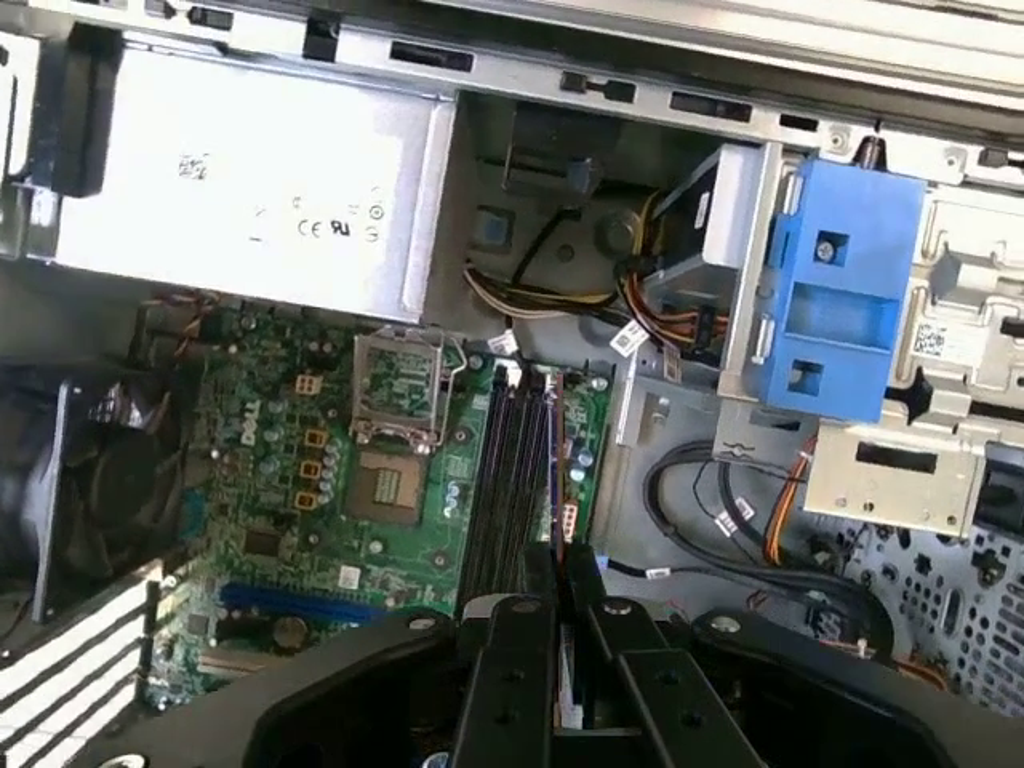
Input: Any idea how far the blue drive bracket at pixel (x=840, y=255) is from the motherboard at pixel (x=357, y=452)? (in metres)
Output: 0.266 metres
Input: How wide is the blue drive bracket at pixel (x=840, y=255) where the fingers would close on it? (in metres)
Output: 0.042 metres
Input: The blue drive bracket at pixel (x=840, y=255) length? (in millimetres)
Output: 81 millimetres
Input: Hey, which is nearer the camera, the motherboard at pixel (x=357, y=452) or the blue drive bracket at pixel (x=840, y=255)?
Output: The blue drive bracket
